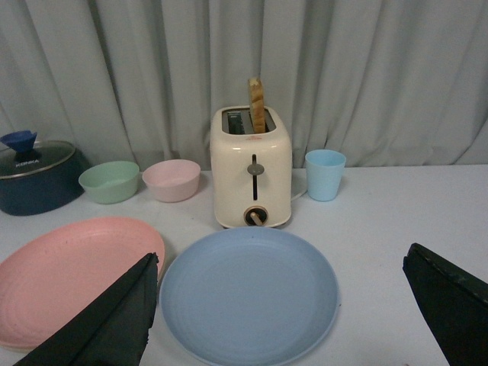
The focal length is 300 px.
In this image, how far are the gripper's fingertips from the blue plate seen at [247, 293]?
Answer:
12.8 in
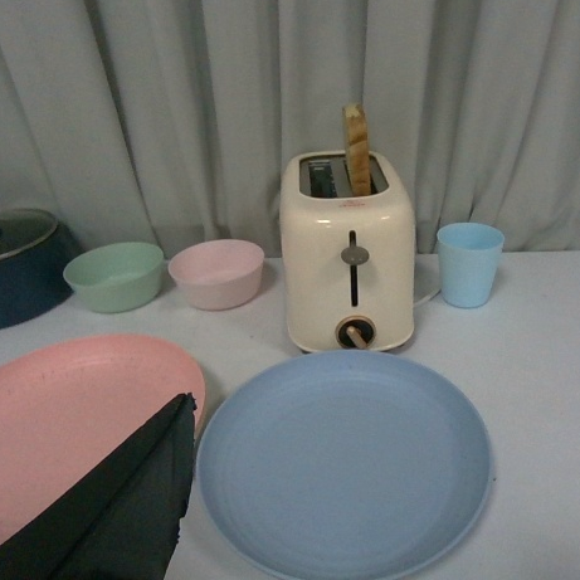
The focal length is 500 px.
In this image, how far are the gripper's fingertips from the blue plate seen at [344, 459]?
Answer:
12.8 in
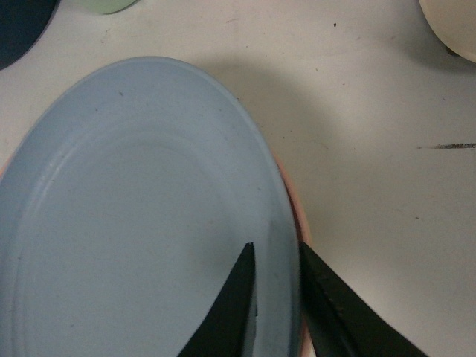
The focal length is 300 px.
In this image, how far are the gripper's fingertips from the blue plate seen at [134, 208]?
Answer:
3.5 in
